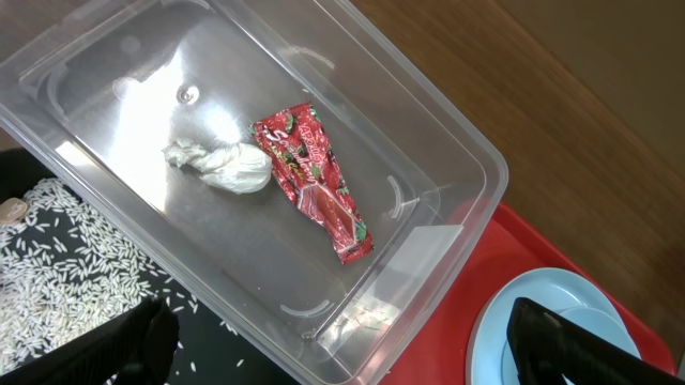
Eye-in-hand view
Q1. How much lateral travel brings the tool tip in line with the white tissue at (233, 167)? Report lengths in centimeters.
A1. Left by 7.7 cm

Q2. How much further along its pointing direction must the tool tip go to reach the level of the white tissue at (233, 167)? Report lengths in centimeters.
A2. About 15.7 cm

